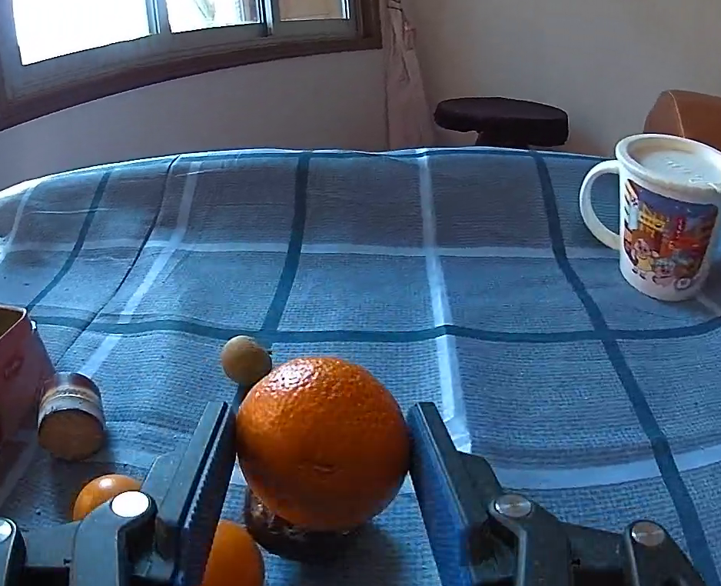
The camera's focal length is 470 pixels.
Which is further into the scene, pixel (490,51) or the small oranges seen at (220,570)?
pixel (490,51)
Tell me the distance from the camera to pixel (147,281). Measure in centimeters. Number only.
32.9
